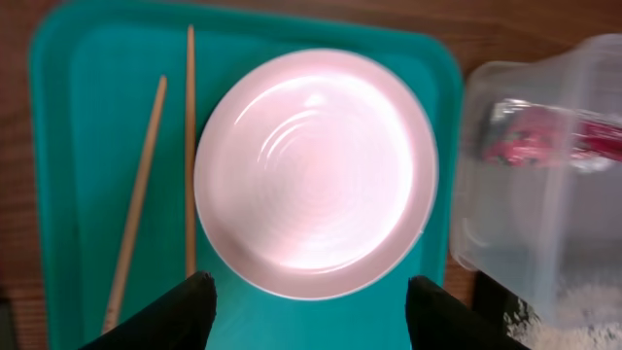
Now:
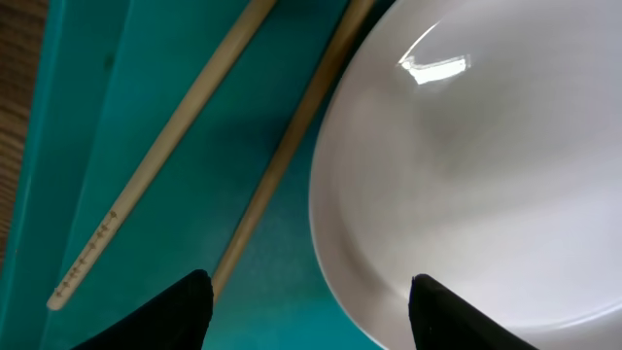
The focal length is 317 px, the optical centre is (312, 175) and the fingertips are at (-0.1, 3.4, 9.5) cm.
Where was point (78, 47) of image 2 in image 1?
[59, 229]
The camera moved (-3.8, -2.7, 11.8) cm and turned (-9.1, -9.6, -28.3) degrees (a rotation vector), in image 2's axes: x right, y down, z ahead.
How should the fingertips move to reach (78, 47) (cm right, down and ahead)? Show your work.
In image 1: (59, 229)
Lens distortion: small
Corrected for the turn = (59, 229) rotated by (9.1, 9.6, 28.3) degrees = (148, 75)
Parallax in x = 148 − 78 = 70 px
Pixels from centre = 148 − 312 = -164 px
Depth = (focal length × move right − pixels from centre × move ahead) / parallax = (317 × (-3.8) − (-164) × 11.8) / 70 = (-1204.6 − (-1935.2)) / 70 = 730.6 / 70 = 10.4 cm
Right of the camera = (x − centre x) × depth / focal length = (78 − 312) × 10.4 / 317 = -7.7 cm
Down from the camera = (y − centre y) × depth / focal length = (47 − 175) × 10.4 / 317 = -4.2 cm
From the fingertips = (right, down, depth) − fingertips = (-7.7, -4.2, 10.4) − (-0.1, 3.4, 9.5) = (-7.6, -7.6, 0.9) cm
If I closed now, would that point be between the fingertips? no
